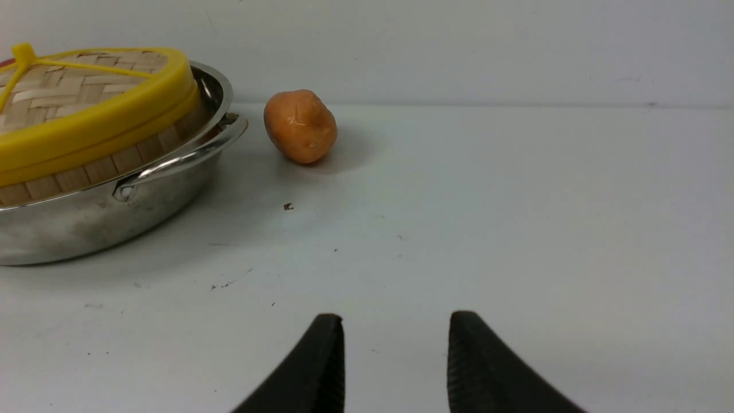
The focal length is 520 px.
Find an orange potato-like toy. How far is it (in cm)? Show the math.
Pixel: (299, 119)
Opposite edges: (274, 95), (325, 155)
Size in pixels = √((325 − 274)² + (155 − 95)²) = 79 px
True size ≈ 7.0 cm
Depth = focal length × true size ÷ size in pixels = 520 × 7.0 ÷ 79 = 46.1 cm
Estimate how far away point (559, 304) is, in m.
0.327
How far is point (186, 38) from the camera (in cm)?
57.6
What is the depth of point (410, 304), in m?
0.334
